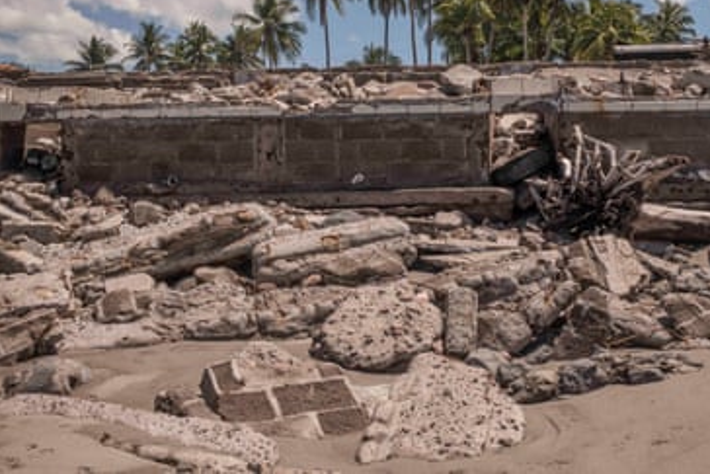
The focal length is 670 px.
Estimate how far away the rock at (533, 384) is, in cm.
434.4
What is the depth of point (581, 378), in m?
4.418
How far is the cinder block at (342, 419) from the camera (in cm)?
393.4
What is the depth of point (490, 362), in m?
4.742
